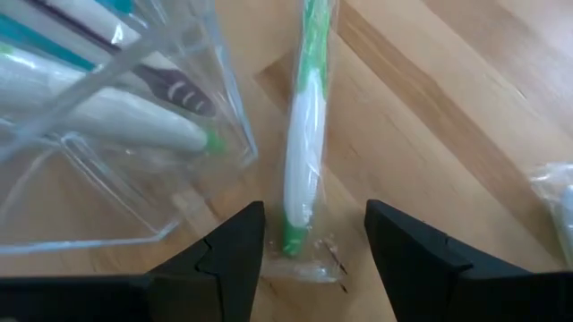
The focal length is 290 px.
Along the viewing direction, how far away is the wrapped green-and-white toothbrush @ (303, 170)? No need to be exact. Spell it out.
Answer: Ten centimetres
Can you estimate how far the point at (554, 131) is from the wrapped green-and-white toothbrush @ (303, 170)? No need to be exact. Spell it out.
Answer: Ten centimetres
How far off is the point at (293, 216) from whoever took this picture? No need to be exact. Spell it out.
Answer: Ten centimetres
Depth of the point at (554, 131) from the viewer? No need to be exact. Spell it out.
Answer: Eleven centimetres
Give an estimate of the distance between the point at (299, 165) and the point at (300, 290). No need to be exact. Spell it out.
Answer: Four centimetres
